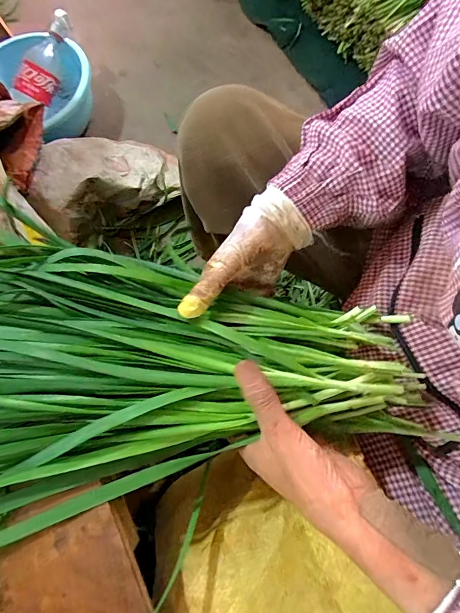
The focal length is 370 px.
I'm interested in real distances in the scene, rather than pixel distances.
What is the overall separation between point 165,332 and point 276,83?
85.1 centimetres

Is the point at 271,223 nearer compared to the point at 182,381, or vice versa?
the point at 182,381

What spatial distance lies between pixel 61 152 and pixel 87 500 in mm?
684

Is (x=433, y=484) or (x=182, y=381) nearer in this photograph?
(x=182, y=381)

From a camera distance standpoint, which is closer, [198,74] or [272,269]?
[272,269]

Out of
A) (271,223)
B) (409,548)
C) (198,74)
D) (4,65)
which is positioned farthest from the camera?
(198,74)

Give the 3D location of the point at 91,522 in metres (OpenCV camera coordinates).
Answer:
(-0.100, 0.154, 0.274)

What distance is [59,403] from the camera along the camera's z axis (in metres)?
0.273

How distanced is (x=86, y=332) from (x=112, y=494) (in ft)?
0.394

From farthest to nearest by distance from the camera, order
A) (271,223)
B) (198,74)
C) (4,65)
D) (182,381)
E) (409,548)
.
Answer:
(198,74)
(4,65)
(271,223)
(182,381)
(409,548)

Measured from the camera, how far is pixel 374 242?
0.394 meters

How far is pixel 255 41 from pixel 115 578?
3.626 feet

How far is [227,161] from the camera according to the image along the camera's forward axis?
14.77 inches

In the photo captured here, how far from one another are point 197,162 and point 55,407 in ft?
0.867

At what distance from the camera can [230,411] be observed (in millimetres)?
273

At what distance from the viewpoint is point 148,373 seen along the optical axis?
0.904 ft

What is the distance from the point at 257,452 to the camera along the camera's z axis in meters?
0.267

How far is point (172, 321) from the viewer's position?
0.287 m

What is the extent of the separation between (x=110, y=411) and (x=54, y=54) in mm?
876

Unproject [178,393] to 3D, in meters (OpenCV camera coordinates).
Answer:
(-0.037, 0.061, 0.269)

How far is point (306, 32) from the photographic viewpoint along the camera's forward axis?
0.916 m

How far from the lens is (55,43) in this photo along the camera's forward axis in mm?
773

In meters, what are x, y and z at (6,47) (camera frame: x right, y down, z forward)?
(-0.514, -0.594, 0.799)
